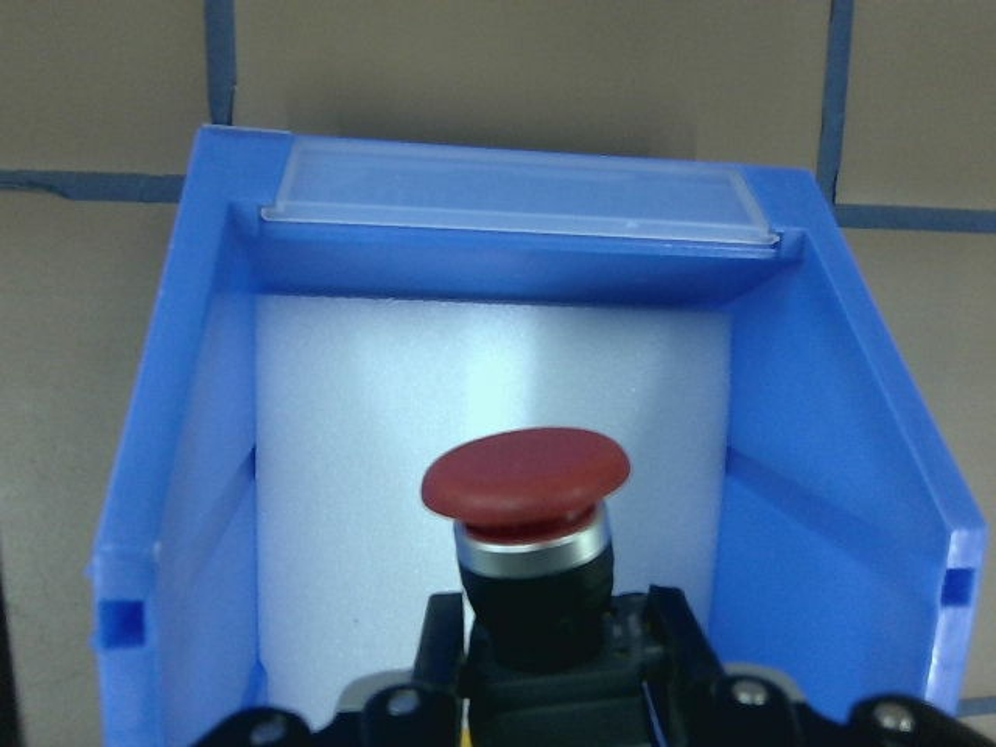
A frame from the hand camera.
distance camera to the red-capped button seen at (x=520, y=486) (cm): 13.3
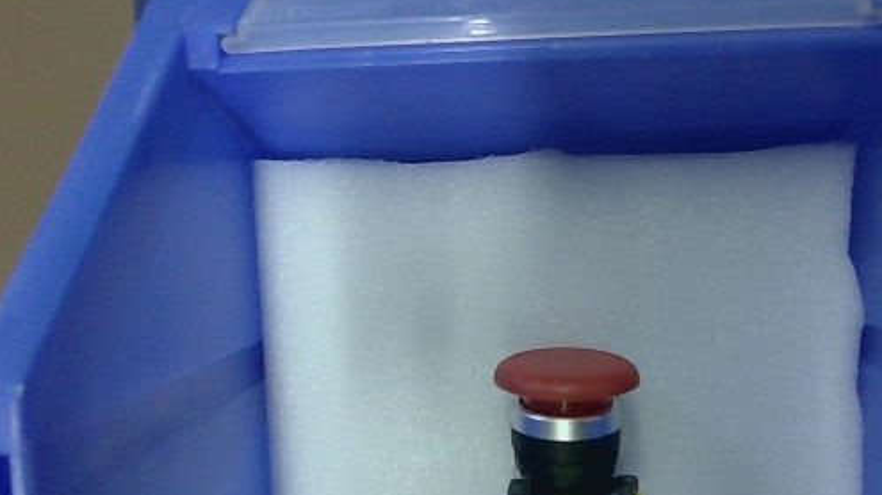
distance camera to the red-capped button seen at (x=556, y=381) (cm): 20.6
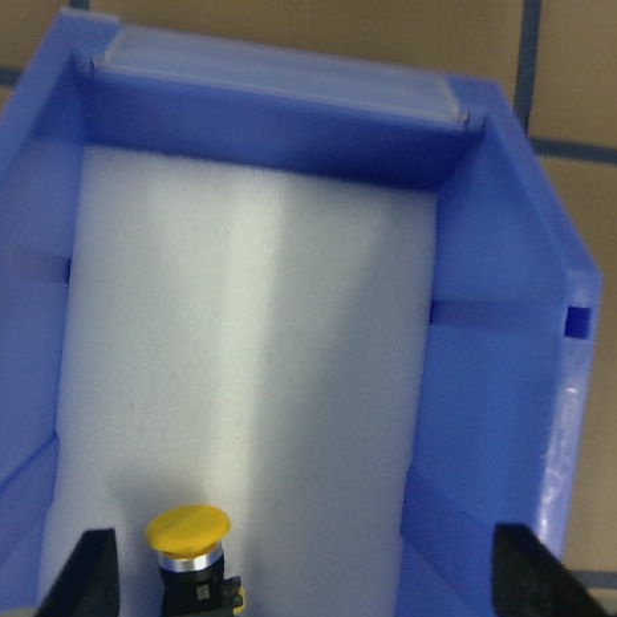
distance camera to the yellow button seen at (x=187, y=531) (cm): 27.5
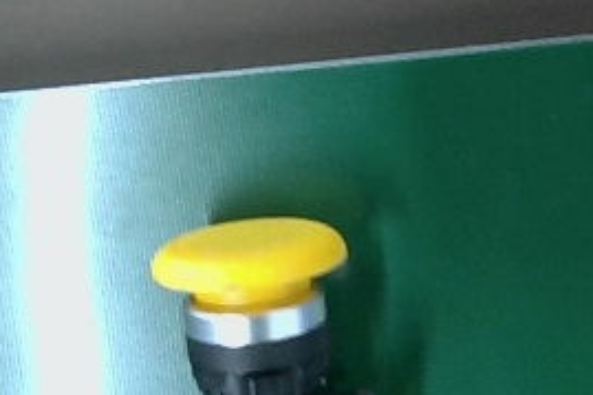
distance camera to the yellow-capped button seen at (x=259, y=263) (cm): 20.3
